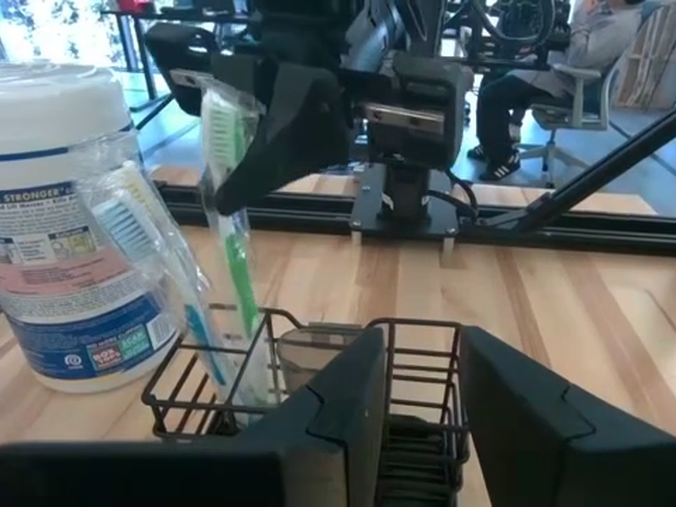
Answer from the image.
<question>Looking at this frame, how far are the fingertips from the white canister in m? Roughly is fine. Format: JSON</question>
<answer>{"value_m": 0.25}</answer>
